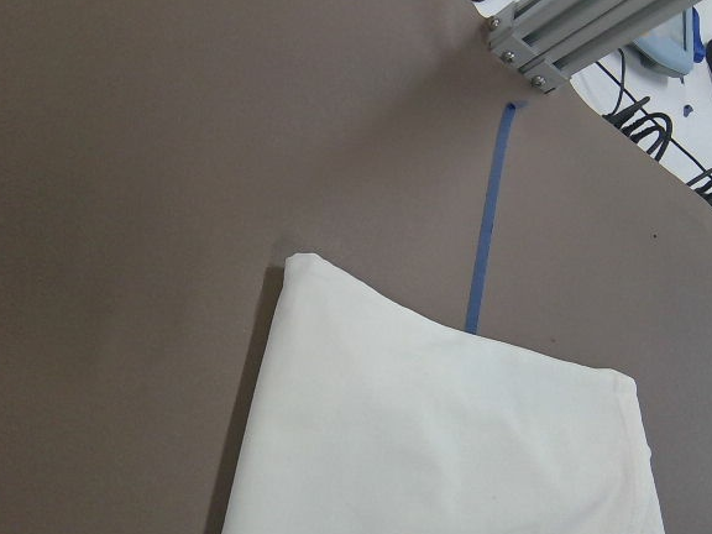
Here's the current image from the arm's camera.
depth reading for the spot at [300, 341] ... 28.7 cm
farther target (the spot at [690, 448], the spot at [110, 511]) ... The spot at [690, 448]
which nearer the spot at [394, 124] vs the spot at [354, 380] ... The spot at [354, 380]
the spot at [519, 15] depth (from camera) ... 40.2 cm
